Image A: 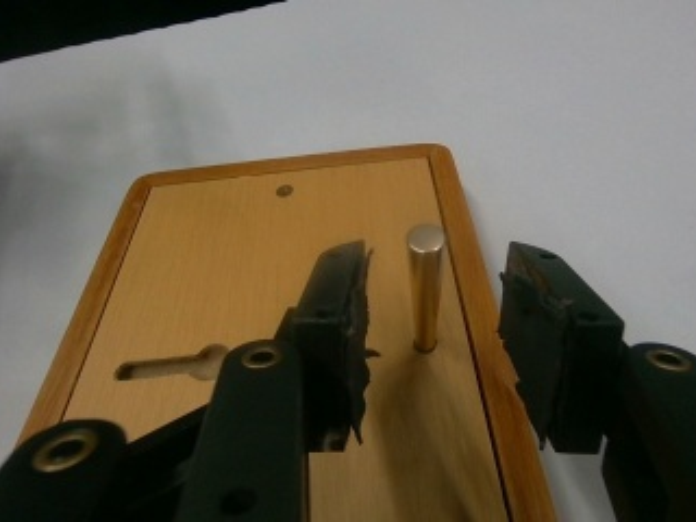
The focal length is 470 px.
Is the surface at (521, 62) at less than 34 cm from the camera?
Yes.
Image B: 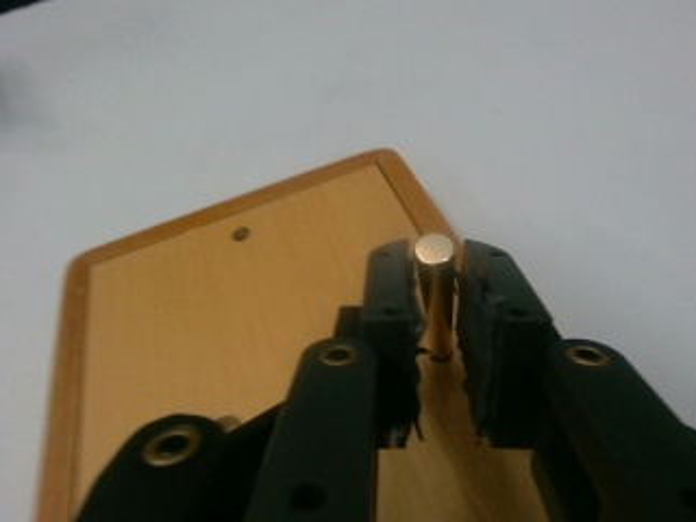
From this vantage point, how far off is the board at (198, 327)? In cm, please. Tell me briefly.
I'd estimate 14 cm.
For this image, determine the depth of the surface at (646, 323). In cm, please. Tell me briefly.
It's about 13 cm away.
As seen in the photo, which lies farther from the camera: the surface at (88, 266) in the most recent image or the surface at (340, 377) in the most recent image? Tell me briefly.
Probably the surface at (88, 266) in the most recent image.
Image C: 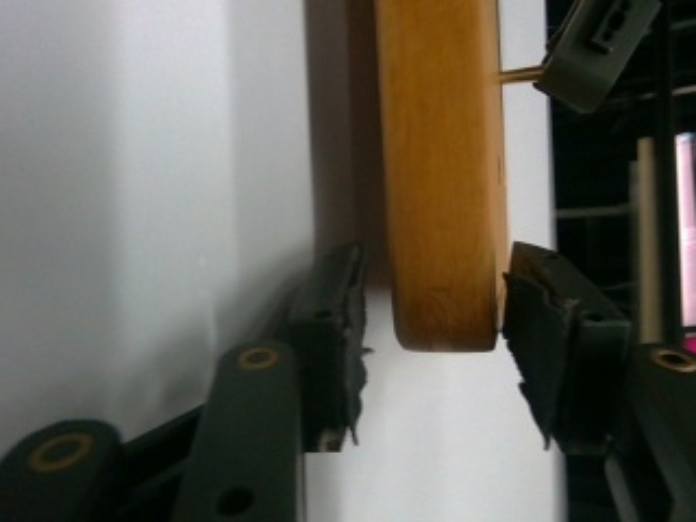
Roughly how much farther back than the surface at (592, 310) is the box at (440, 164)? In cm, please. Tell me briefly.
The box at (440, 164) sits 2 cm further back.
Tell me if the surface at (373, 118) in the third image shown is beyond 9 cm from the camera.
Yes.
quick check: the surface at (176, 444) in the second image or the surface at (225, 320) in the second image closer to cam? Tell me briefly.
It looks like the surface at (176, 444) in the second image is nearer.
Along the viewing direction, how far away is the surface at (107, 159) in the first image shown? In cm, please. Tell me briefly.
Somewhere near 23 cm.
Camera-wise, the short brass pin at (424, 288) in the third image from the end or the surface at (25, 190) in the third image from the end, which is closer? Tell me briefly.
The short brass pin at (424, 288) in the third image from the end, it seems.
